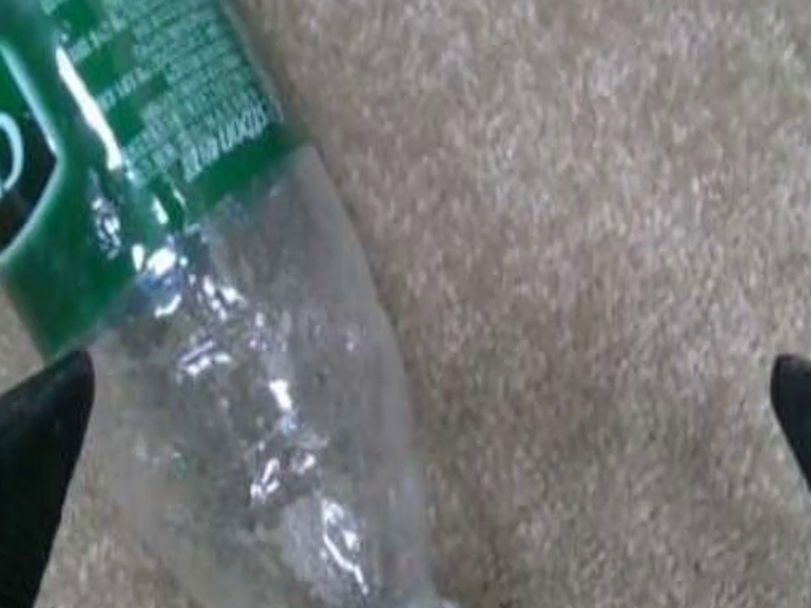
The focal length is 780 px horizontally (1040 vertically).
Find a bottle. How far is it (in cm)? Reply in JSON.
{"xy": [206, 315], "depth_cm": 14.0}
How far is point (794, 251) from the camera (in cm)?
18.9
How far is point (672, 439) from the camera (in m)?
0.18
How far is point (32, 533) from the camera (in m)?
0.10
